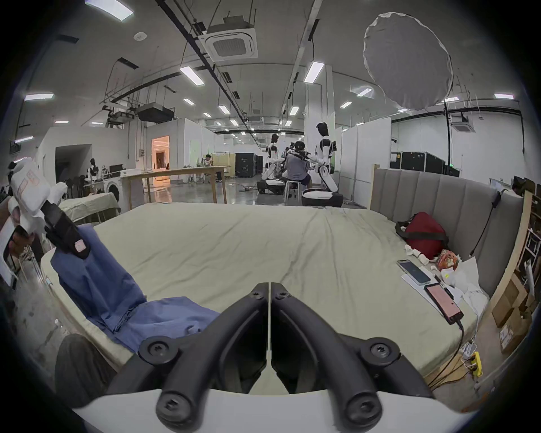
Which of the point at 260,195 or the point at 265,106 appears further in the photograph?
the point at 265,106

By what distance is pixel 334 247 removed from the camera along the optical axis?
1.881ft

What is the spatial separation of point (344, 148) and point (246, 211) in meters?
3.604

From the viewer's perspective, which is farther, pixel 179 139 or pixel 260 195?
pixel 179 139

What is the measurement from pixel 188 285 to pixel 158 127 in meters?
8.488

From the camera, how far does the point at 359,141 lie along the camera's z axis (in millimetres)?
2803

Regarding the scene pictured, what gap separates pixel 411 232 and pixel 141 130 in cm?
917.3

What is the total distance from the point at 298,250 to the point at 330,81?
23.187ft

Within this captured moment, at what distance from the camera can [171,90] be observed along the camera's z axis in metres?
5.243

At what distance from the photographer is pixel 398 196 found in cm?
78.2

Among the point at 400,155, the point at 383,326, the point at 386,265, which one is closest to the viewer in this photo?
the point at 383,326

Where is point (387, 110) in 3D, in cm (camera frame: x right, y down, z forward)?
(609.1, -555.0, 567.4)

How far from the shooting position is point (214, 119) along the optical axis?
7229 mm

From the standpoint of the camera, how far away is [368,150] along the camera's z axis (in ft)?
8.393

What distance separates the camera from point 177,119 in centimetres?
570.9

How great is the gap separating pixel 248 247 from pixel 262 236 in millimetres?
111

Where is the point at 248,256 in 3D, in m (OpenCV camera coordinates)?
(-0.074, 0.131, 0.508)

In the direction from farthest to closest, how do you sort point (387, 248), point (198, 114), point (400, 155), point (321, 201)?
point (198, 114) → point (400, 155) → point (321, 201) → point (387, 248)

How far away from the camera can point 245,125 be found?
24.283 ft

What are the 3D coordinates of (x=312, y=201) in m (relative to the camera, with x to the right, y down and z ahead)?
(0.686, -0.240, 2.557)

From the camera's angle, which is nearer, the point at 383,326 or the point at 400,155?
the point at 383,326

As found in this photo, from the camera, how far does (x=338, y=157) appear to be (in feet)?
12.613

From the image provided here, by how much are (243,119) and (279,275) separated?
8836 mm
